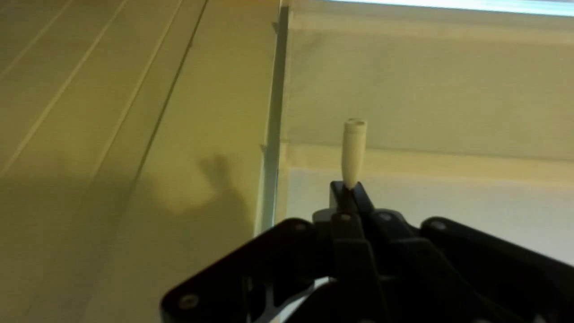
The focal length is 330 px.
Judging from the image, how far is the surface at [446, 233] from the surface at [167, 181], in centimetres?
Estimated: 24.7 cm.
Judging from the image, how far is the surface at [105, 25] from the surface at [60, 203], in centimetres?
Estimated: 29.7 cm.
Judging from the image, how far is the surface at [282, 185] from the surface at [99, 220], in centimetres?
Estimated: 15.6 cm.
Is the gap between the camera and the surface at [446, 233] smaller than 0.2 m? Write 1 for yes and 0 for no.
1
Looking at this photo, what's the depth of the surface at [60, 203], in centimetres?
Roughly 28.2 cm from the viewpoint.
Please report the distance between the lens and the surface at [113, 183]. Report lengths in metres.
Approximately 0.297 m.
